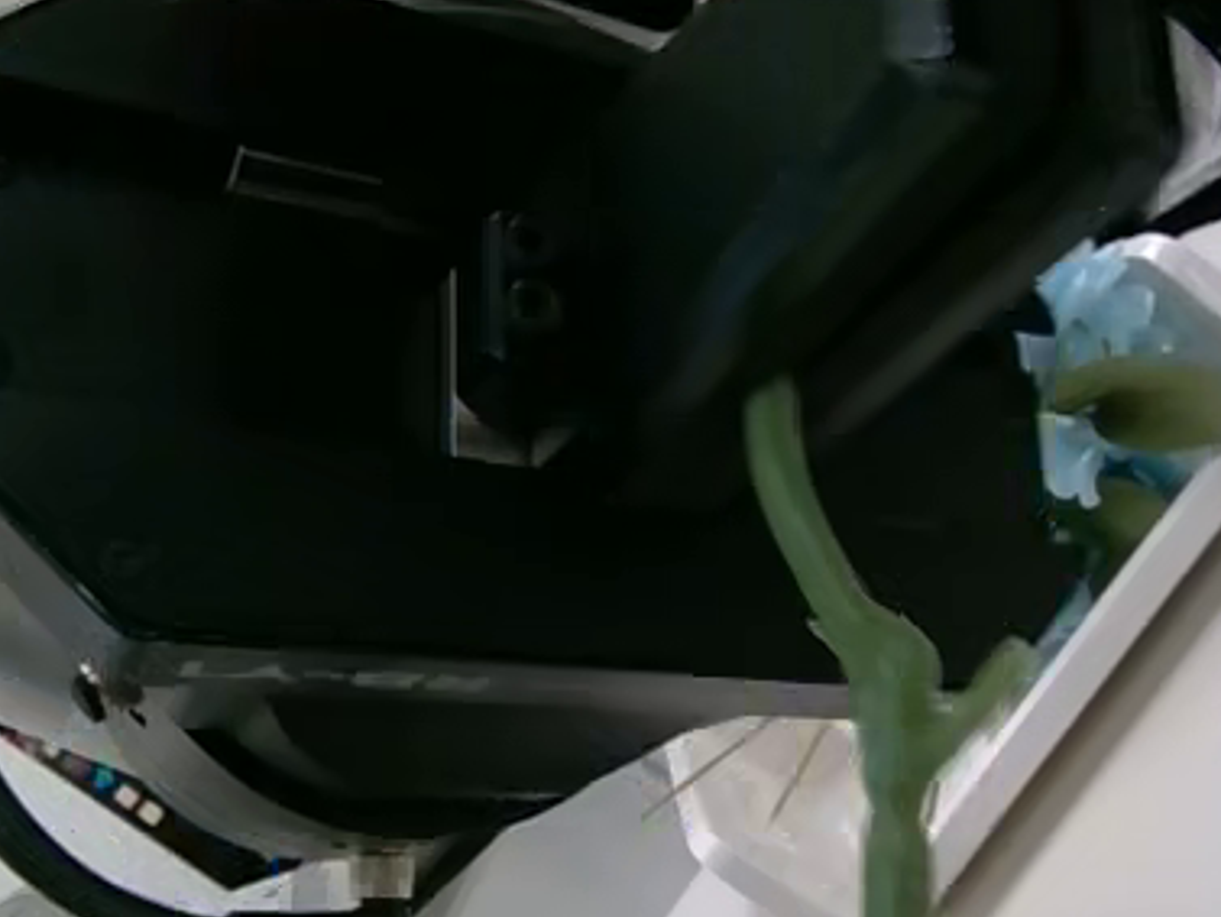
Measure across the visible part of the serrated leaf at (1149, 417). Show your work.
Actual span ≈ 4.6 cm
Edge pixels: (1149, 358), (1149, 452)
Span in the image = 452 - 358 = 94 px
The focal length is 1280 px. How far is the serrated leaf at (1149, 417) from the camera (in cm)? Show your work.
Depth = focal length × actual span / span in the image = 1280 × 4.6 / 94 = 62.6 cm
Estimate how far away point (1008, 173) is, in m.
0.103
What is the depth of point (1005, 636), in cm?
14.8
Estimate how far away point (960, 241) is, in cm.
10.8
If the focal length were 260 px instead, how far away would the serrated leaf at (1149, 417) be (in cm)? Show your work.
Depth = focal length × actual span / span in the image = 260 × 4.6 / 94 = 12.7 cm
